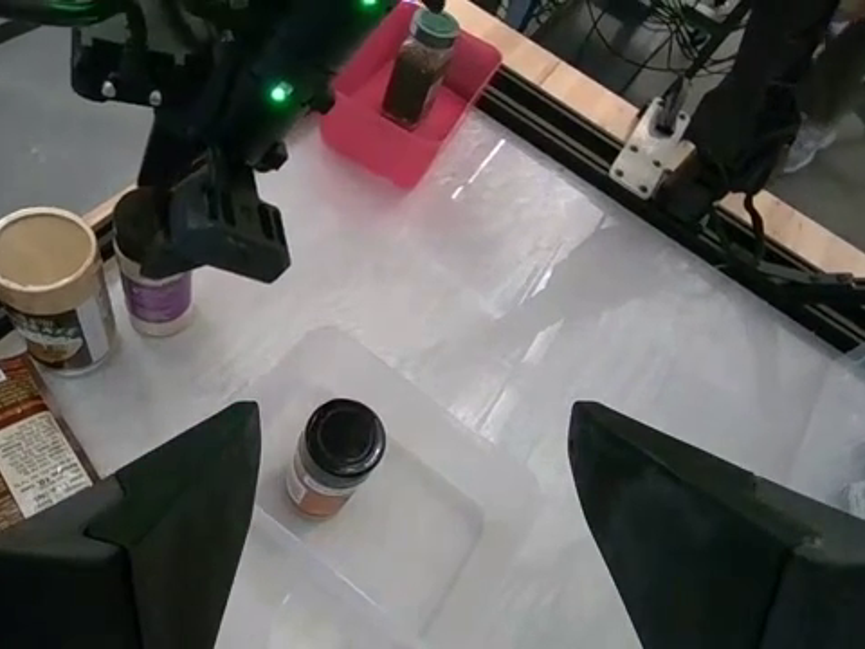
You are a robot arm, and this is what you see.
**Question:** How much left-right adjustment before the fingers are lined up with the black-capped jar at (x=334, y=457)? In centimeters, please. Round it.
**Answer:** Probably 3 cm to the left.

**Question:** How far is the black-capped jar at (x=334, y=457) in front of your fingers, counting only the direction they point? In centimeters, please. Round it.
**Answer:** Approximately 17 cm.

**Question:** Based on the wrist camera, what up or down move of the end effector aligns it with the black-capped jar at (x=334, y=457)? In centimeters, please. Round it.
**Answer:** Jog 11 cm down.

